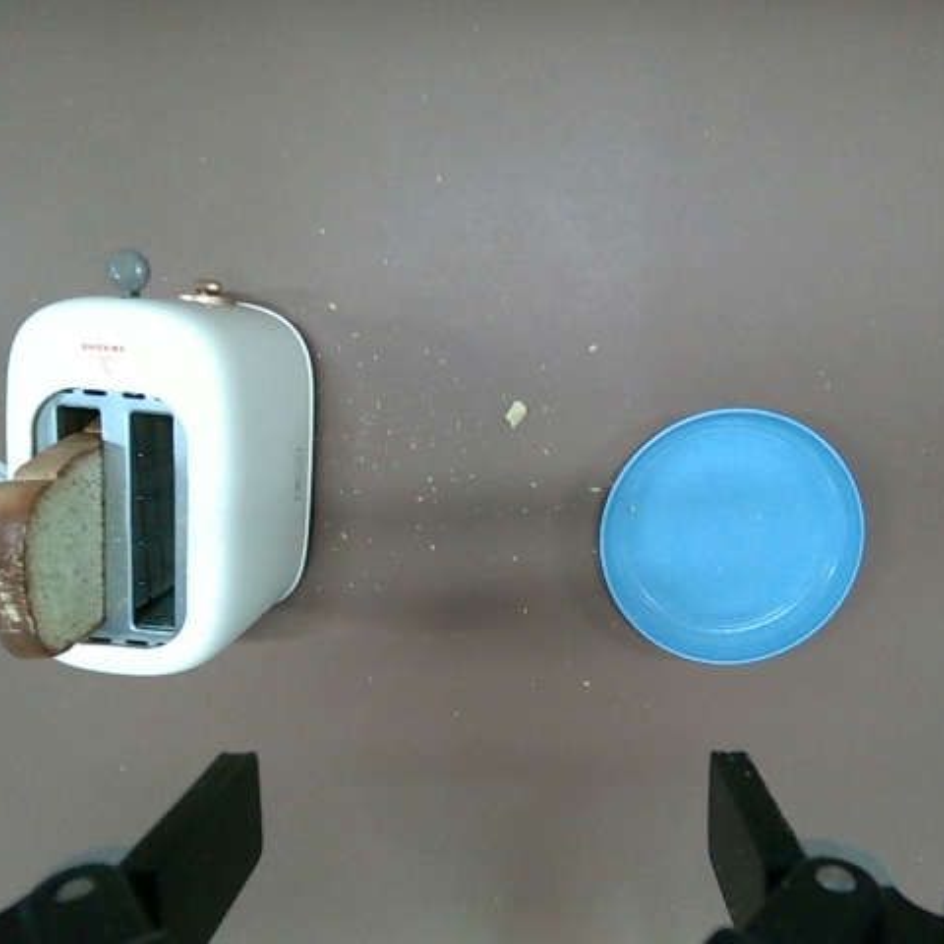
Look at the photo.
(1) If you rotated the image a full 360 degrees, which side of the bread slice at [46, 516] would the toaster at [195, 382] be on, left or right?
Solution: right
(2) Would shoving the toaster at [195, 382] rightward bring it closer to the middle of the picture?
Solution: yes
